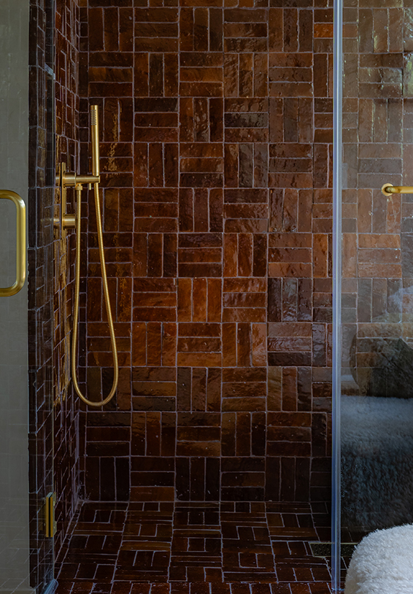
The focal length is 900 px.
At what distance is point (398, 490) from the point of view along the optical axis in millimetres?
2331

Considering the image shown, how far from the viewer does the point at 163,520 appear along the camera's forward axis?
3.23m

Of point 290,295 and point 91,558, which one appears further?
point 290,295

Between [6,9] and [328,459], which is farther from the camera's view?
[328,459]

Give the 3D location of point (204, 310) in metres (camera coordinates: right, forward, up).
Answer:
(-0.01, 3.41, -0.05)

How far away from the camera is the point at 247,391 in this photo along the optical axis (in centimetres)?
343

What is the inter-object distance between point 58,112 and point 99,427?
1.26 meters

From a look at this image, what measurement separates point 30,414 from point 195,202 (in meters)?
1.33

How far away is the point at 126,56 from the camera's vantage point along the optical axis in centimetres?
333

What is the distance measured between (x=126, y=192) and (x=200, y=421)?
92 centimetres

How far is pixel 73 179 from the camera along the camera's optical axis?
2.90m

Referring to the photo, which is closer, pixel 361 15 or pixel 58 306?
pixel 361 15

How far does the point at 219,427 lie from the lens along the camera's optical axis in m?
3.45

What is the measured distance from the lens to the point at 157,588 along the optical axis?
2.58 metres

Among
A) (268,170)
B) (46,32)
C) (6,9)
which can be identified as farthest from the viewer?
(268,170)

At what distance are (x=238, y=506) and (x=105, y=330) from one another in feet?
2.74

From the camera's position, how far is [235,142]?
3355 millimetres

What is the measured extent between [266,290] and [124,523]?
1.00m

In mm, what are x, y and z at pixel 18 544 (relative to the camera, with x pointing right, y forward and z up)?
(-460, 2214, -604)

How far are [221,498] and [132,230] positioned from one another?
1084 mm

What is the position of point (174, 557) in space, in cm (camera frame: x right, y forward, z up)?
(-10, 284, -82)

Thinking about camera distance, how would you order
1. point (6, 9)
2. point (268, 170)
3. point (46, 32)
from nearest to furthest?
point (6, 9) → point (46, 32) → point (268, 170)

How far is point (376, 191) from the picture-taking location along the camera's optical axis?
2292 millimetres
